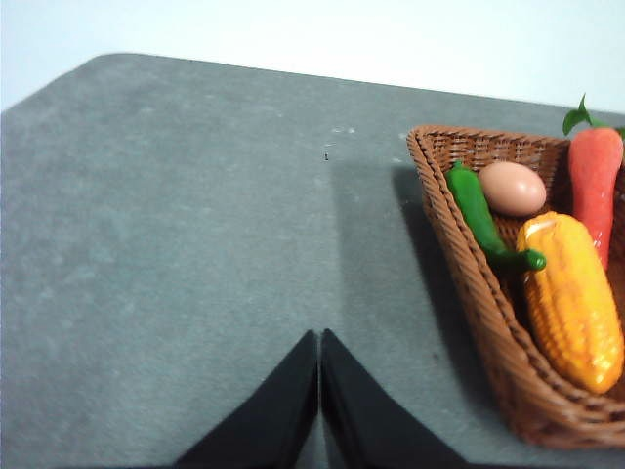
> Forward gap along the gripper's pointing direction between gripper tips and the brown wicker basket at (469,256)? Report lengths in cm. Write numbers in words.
Twelve centimetres.
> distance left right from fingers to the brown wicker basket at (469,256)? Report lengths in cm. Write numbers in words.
Right by eight centimetres.
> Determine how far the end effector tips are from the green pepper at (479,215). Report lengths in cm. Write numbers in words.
Twenty-five centimetres.
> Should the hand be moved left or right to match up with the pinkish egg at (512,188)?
Right.
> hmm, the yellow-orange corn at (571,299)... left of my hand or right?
Right.
